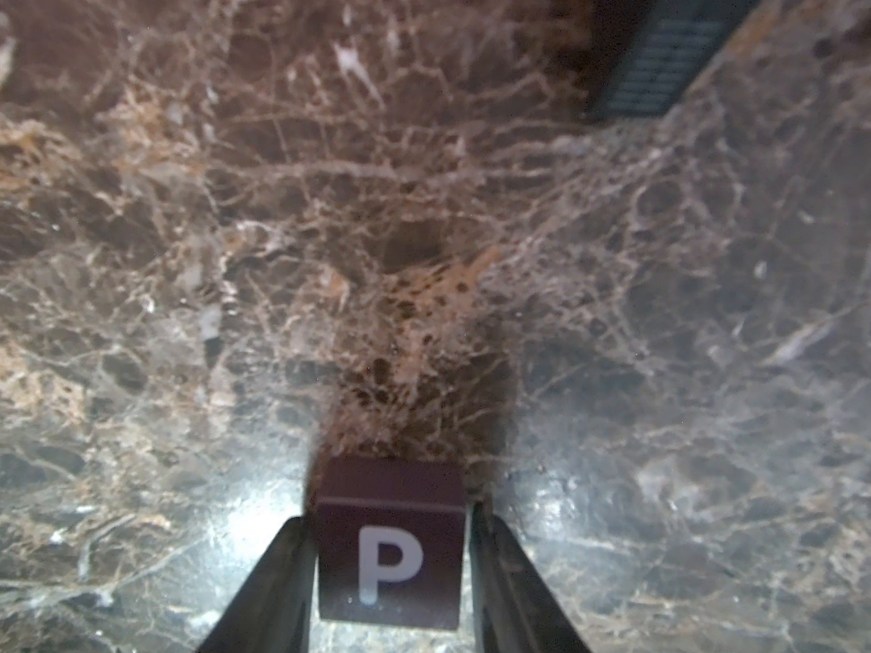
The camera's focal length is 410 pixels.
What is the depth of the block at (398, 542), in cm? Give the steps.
Actual size ≈ 2.9 cm
Edges: (318, 537), (463, 547)
Size in the image = sqrt((463 - 318)^2 + (547 - 537)^2) = 145 px
Depth = focal length * actual size / size in the image = 410 * 2.9 / 145 = 8.2 cm
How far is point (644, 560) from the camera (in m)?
0.095
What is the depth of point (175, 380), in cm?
9.3
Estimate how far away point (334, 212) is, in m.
0.082
